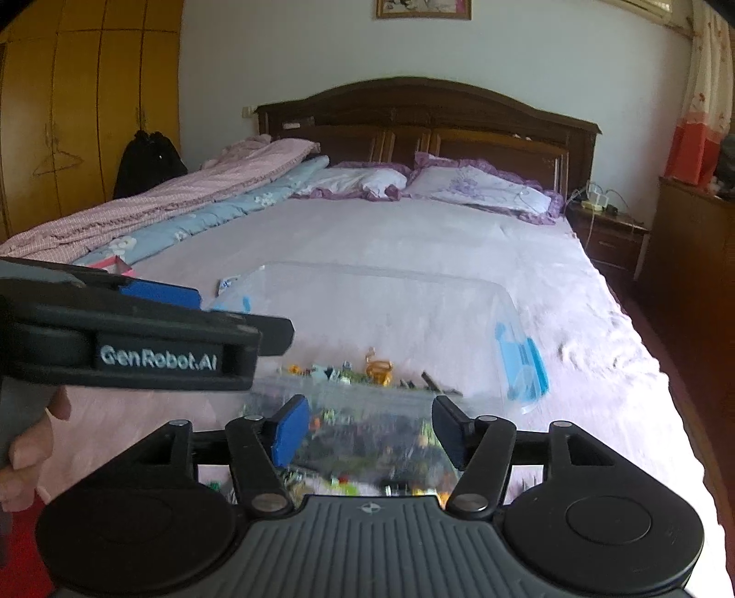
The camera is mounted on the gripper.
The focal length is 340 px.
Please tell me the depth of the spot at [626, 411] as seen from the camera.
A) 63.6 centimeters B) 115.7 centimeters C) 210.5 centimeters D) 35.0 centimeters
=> D)
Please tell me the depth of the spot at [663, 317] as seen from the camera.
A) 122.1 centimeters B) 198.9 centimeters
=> A)
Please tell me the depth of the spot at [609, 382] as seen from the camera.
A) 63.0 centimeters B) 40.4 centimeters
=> B)
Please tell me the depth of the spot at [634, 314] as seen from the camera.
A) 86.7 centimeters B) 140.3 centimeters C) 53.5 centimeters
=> B)
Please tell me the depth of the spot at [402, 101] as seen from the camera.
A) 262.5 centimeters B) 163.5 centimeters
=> B)
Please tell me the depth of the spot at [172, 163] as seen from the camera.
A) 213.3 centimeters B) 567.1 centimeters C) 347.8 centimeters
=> A)
